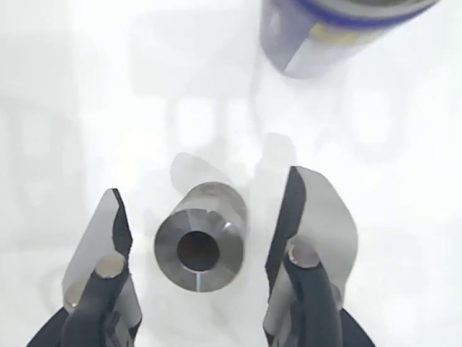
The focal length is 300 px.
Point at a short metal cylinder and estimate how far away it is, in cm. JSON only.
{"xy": [200, 243], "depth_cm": 12.6}
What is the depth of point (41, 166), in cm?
18.1
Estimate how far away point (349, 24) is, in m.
0.060
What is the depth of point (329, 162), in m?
0.153
